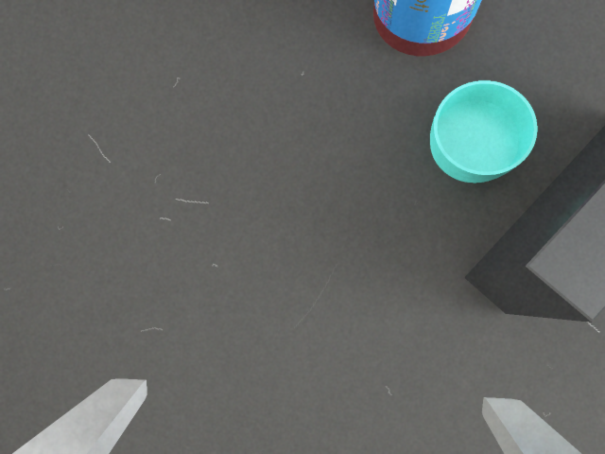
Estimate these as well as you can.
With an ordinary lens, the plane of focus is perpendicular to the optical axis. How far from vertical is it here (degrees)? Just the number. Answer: 79
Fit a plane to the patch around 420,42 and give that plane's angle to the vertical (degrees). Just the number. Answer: 1
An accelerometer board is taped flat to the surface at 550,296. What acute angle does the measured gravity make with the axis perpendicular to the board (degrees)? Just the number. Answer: 90
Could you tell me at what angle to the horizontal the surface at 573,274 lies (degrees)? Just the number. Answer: 0
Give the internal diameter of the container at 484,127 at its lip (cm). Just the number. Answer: 5.2
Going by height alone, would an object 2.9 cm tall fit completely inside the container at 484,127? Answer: nope
